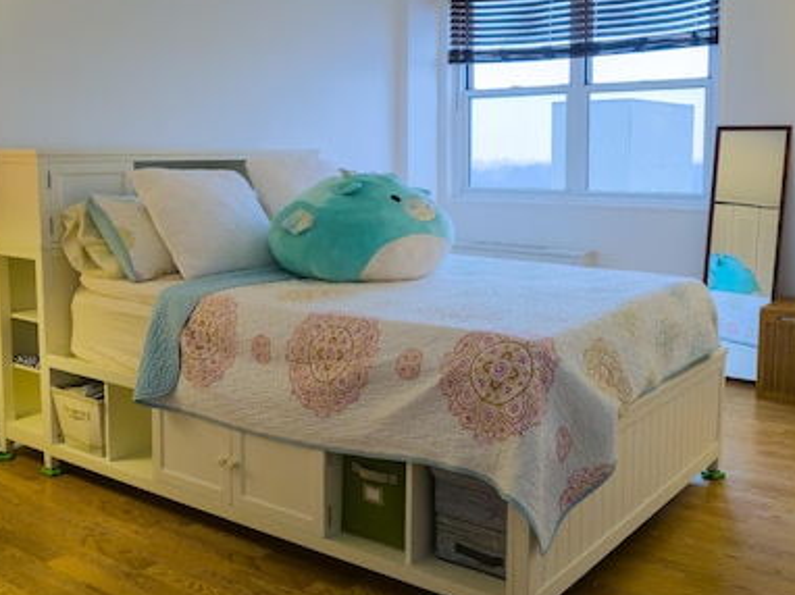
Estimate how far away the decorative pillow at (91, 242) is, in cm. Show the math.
Opposite edges: (74, 203), (118, 279)
Physical size ≈ 31.8 cm
Apparent size = √((118 - 74)² + (279 - 203)²) = 88 px
Focal length ≈ 890 px
Distance from the camera = focal length · physical size / apparent size = 890 · 31.8 / 88 = 321.6 cm
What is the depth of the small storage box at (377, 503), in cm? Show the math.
Opposite edges: (376, 459), (376, 543)
Physical size ≈ 23.5 cm
Apparent size = 543 - 459 = 84 px
Distance from the camera = focal length · physical size / apparent size = 890 · 23.5 / 84 = 249.0 cm
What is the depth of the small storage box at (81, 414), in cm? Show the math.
Opposite edges: (89, 383), (89, 453)
Physical size ≈ 25.7 cm
Apparent size = 453 - 383 = 70 px
Distance from the camera = focal length · physical size / apparent size = 890 · 25.7 / 70 = 326.8 cm
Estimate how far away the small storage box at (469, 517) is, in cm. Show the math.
Opposite edges: (433, 469), (504, 578)
Physical size ≈ 33.9 cm
Apparent size = √((504 - 433)² + (578 - 469)²) = 130 px
Distance from the camera = focal length · physical size / apparent size = 890 · 33.9 / 130 = 232.1 cm
